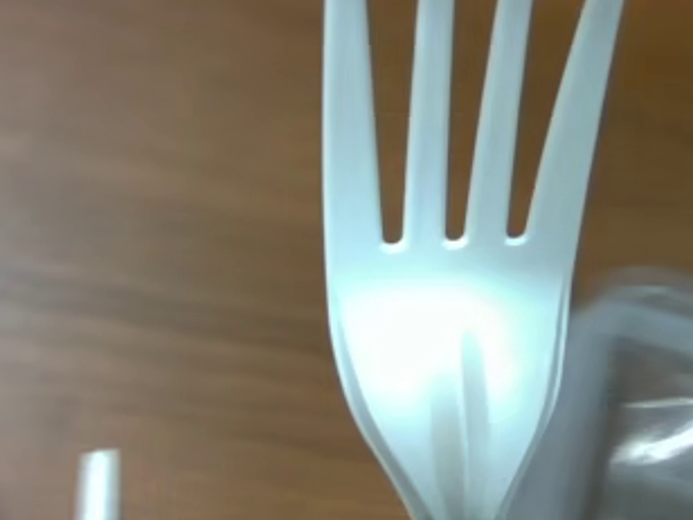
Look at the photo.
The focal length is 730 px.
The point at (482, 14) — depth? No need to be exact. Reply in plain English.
The point at (482, 14) appears at a camera distance of 346 millimeters.
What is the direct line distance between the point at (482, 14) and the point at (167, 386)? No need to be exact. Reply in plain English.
The direct distance between the point at (482, 14) and the point at (167, 386) works out to 219 millimeters.
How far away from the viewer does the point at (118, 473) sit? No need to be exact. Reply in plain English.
The picture puts the point at (118, 473) at a depth of 302 millimeters.
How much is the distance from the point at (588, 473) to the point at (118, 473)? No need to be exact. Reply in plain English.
The distance from the point at (588, 473) to the point at (118, 473) is 200 millimeters.
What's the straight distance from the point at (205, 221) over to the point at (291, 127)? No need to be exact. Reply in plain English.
The point at (205, 221) and the point at (291, 127) are 55 millimeters apart.
